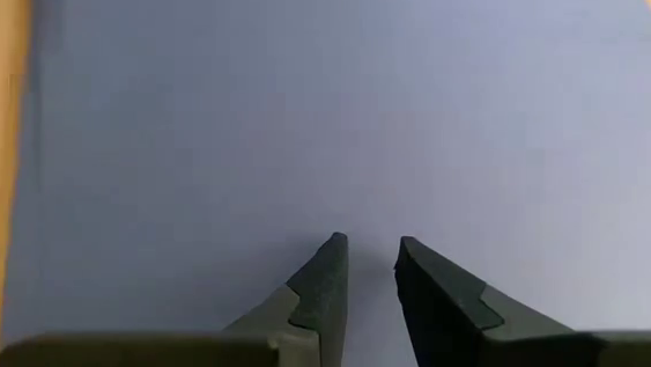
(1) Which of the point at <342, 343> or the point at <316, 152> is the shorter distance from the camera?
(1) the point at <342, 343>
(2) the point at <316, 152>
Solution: 1
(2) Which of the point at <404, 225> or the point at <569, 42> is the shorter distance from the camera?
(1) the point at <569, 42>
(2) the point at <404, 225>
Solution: 2
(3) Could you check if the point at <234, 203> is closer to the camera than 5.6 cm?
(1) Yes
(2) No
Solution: 2
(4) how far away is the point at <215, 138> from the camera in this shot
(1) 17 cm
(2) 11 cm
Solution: 2
